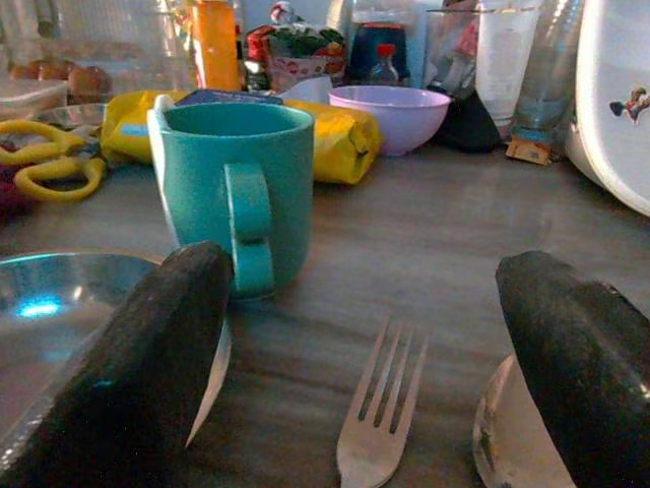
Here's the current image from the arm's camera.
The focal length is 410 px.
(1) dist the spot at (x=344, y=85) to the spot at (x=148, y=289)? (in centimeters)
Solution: roughly 54.0 centimeters
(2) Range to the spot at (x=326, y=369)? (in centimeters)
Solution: roughly 17.9 centimeters
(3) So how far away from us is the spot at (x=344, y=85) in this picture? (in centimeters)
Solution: roughly 56.3 centimeters
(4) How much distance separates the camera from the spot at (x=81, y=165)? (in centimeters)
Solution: roughly 34.7 centimeters
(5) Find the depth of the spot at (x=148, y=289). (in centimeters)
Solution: roughly 7.2 centimeters
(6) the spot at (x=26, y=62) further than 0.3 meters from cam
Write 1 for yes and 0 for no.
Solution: 1
